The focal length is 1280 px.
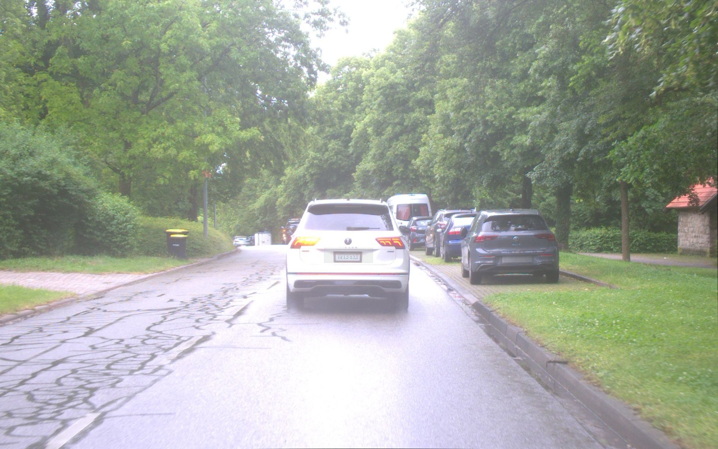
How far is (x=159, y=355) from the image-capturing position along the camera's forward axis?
1358 cm

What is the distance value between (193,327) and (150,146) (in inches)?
1125

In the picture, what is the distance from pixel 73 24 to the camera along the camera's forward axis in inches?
1790

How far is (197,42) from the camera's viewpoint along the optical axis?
50.5 meters

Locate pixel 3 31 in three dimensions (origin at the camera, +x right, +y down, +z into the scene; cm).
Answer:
(-1260, -666, 4569)

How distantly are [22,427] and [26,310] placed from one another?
11.4 meters

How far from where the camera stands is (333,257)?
17744 millimetres

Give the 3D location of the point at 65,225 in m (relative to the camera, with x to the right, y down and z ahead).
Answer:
(-8.32, 0.16, 36.62)

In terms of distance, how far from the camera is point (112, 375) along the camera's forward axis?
12013 millimetres

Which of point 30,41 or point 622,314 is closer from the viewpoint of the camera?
point 622,314

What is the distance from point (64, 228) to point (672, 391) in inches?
1145

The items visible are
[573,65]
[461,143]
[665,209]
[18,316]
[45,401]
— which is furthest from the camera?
[665,209]

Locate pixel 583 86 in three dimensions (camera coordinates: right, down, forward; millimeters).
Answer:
(7602, -4434, 43002)

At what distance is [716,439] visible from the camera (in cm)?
751

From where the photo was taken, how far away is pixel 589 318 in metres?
15.1

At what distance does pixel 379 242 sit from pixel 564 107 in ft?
82.8

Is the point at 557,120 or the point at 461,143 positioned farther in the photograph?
the point at 461,143

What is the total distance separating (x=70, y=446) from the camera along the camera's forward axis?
819 centimetres

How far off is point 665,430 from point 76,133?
111 ft

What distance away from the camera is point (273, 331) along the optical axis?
1568 centimetres

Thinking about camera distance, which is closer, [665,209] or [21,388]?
[21,388]

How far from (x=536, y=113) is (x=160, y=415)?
131 ft

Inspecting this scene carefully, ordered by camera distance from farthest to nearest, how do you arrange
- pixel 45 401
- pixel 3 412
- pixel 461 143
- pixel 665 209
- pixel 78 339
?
pixel 665 209, pixel 461 143, pixel 78 339, pixel 45 401, pixel 3 412
